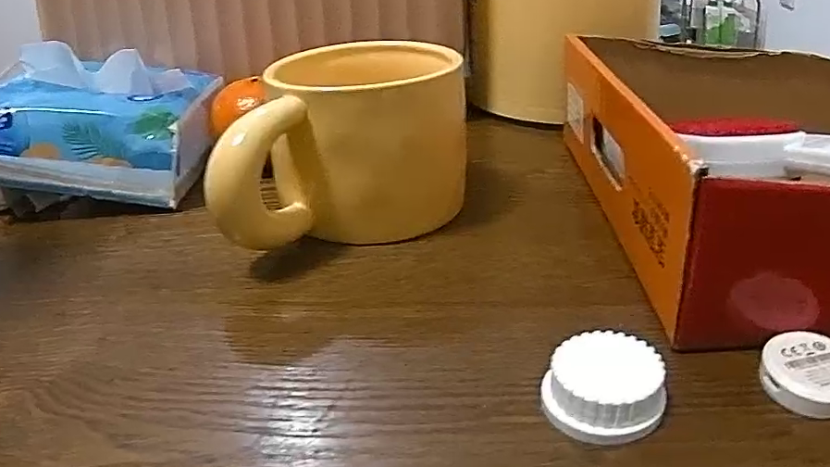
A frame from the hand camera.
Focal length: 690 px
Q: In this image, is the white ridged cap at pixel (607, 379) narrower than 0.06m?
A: yep
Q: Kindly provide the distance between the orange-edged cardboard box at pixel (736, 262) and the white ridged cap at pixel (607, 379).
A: 0.064m
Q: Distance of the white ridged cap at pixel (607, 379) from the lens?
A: 0.214m
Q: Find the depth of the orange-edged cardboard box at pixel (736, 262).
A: 0.224m
